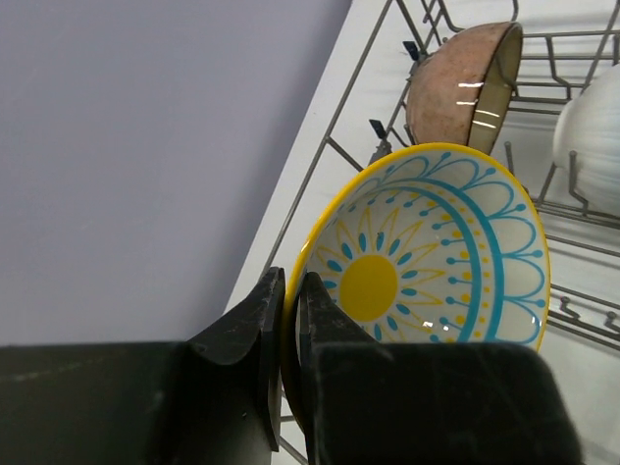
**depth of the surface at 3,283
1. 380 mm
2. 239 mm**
1

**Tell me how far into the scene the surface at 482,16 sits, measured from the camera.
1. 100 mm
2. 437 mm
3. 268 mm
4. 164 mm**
2

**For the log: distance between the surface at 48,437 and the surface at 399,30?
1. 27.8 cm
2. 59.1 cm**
2

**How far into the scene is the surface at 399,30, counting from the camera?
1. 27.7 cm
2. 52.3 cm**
2

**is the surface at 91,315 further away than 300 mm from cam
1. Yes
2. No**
1

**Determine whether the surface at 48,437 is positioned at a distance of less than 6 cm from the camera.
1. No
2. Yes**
2

